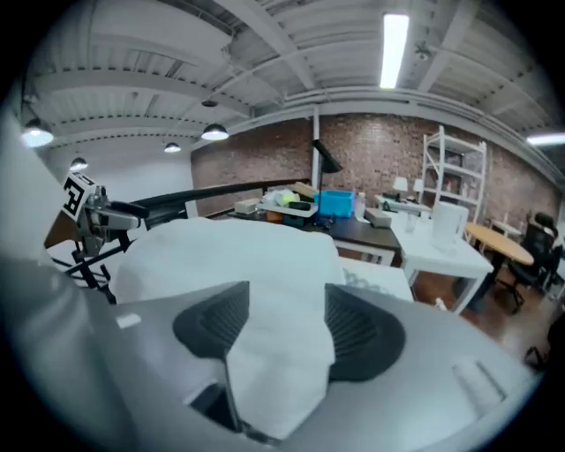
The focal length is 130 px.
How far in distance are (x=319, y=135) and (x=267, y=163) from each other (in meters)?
1.480

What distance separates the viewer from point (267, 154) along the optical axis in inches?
128.43

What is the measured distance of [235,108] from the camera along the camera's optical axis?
2.579 m

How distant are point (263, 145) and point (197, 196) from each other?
297.5 cm

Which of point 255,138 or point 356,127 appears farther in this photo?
point 255,138

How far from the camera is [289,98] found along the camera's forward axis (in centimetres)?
206.8

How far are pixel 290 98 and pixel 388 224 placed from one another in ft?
9.169

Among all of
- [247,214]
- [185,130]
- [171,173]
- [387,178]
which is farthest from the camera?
[171,173]

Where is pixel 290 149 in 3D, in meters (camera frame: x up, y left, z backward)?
(1.653, -0.155, -2.914)

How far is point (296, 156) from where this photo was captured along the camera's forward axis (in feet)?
9.521

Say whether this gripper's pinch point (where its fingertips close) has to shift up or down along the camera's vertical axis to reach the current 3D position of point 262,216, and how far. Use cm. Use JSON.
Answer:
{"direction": "up", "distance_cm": 7.8}

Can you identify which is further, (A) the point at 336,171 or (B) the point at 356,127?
(B) the point at 356,127

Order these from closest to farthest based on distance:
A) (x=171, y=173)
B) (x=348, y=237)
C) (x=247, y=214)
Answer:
(x=348, y=237), (x=247, y=214), (x=171, y=173)

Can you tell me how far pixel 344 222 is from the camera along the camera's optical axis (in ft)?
2.845

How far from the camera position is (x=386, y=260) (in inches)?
22.84

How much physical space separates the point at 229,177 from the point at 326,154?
13.704ft

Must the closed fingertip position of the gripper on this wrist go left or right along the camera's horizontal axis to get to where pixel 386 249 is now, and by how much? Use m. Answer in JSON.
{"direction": "right", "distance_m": 0.516}

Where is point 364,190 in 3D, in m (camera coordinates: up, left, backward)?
(0.589, -1.581, -2.378)

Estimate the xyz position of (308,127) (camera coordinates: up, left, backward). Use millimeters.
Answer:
(2037, -534, -2569)

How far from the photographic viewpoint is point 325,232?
2.357 feet

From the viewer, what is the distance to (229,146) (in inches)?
151.11

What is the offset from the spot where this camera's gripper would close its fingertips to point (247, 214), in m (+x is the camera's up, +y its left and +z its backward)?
(0.101, 0.287, -0.938)

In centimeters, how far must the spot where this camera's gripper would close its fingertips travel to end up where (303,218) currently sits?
68.5

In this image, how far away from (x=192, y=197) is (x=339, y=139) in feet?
9.002

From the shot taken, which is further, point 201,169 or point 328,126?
point 201,169

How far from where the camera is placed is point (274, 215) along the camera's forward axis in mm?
882

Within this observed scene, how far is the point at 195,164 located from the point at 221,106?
3.820 m
